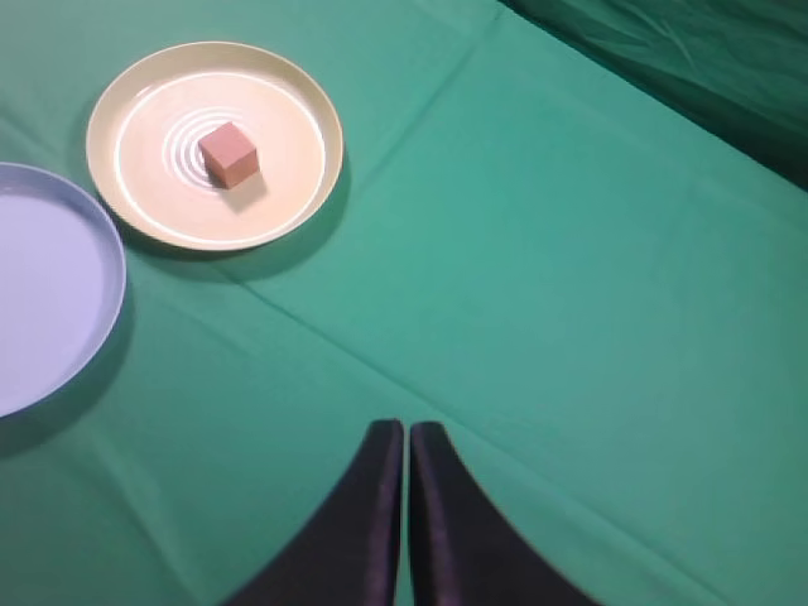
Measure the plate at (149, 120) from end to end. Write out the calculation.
Physical size ~ 18.8 cm
Endpoints: (87, 145), (342, 145)
Apparent size = 342 - 87 = 255 px
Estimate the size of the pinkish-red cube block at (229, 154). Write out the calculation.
Physical size ~ 3.7 cm
Endpoints: (209, 168), (250, 141)
Apparent size = sqrt((250 - 209)**2 + (168 - 141)**2) = 49 px
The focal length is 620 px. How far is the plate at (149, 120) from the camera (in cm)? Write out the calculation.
Distance from the camera = focal length * physical size / apparent size = 620 * 18.8 / 255 = 45.7 cm
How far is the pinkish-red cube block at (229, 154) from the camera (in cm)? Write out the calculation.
Distance from the camera = focal length * physical size / apparent size = 620 * 3.7 / 49 = 46.8 cm
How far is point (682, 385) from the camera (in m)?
0.46
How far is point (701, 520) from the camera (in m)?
0.43
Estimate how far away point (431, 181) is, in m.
0.51
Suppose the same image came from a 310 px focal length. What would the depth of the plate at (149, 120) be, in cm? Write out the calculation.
Distance from the camera = focal length * physical size / apparent size = 310 * 18.8 / 255 = 22.9 cm
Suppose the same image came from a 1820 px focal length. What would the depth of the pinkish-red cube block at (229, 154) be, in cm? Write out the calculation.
Distance from the camera = focal length * physical size / apparent size = 1820 * 3.7 / 49 = 137.4 cm
